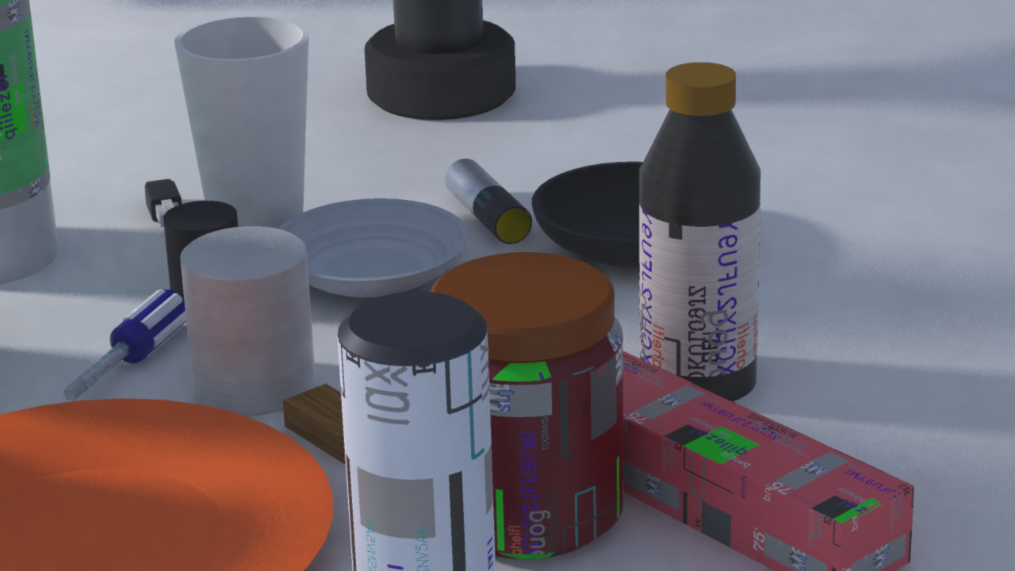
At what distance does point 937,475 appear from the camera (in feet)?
3.294

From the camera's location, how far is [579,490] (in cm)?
94.0

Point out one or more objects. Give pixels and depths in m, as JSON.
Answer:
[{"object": "cup", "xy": [248, 113], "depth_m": 1.181}, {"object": "cylinder", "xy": [248, 319], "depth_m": 1.046}]

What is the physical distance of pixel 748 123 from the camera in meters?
1.363

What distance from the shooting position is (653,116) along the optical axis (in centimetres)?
137.5

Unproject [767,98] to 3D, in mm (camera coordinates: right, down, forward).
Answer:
(152, -109, 1396)

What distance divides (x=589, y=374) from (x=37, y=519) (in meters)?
0.241

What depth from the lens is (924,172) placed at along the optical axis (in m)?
1.292

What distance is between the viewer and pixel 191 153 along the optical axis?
134.5 cm

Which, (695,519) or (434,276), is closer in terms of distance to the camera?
(695,519)

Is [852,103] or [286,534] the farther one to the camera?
[852,103]

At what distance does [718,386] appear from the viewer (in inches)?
41.74

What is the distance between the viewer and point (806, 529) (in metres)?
0.918

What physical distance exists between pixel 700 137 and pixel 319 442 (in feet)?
0.687

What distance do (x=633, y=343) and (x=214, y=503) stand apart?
23.0cm

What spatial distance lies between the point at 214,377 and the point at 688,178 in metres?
0.228

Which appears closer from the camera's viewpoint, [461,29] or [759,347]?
[759,347]

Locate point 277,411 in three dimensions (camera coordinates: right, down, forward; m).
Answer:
(-0.103, 0.056, 1.069)
